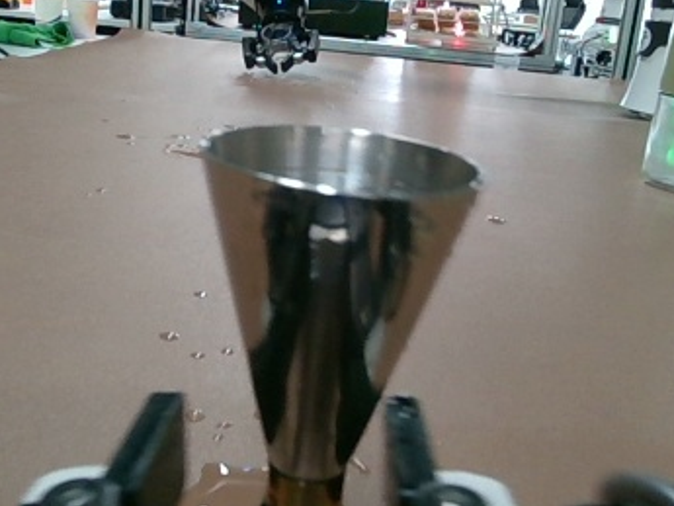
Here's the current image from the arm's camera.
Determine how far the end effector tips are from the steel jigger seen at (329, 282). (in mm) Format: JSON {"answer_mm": 69}
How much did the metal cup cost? Can't tell from the photo.
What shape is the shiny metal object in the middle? It is shaped like a cone that is wide and round at the top and narrows toward the bottom.
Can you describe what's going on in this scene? A shiny metal cup stands between two dark gripper fingers, over a brown surface dotted with drops of liquid. Another dark robotic gripper hangs at the far end of the surface. Behind it are metal frames and a cluttered, brightly lit room.
